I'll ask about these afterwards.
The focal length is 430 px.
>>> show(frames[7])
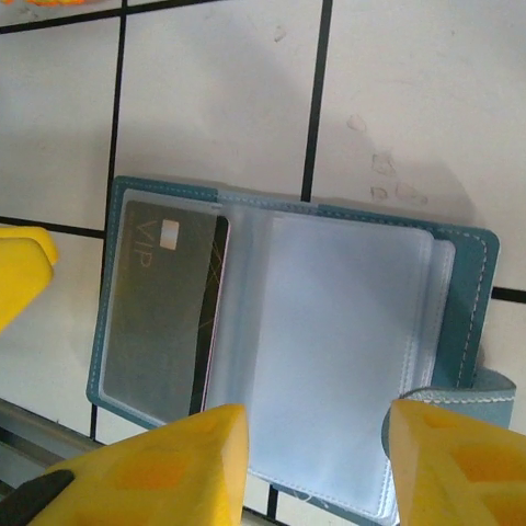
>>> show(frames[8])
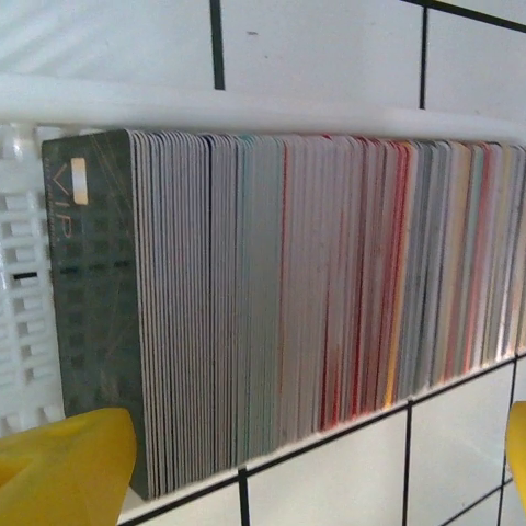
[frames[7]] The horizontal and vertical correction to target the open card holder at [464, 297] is 4.3 centimetres right and 0.8 centimetres up.
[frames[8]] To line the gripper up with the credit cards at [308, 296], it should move 0.2 centimetres left and 1.5 centimetres up.
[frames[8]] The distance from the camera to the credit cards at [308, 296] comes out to 11.4 centimetres.
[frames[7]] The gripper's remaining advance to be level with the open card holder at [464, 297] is 4.1 centimetres.
